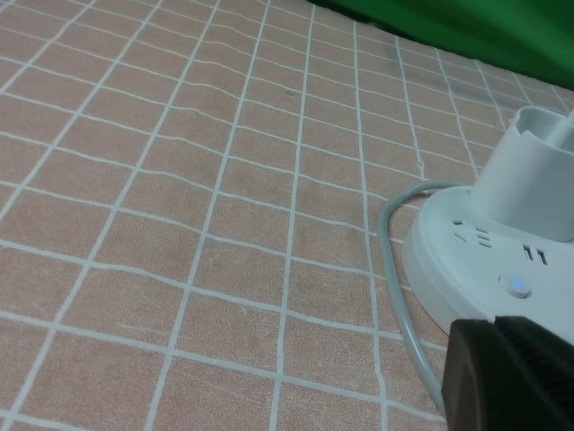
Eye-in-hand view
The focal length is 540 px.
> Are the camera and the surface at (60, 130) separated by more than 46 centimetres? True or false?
false
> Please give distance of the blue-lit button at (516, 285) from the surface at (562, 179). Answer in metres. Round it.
Around 0.07 metres.
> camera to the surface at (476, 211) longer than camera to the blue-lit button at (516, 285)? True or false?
true
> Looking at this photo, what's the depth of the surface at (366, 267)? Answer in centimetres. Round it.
That's 32 centimetres.
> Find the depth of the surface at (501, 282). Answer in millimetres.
The camera is 290 millimetres from the surface at (501, 282).
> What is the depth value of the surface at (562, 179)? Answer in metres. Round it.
Somewhere near 0.31 metres.
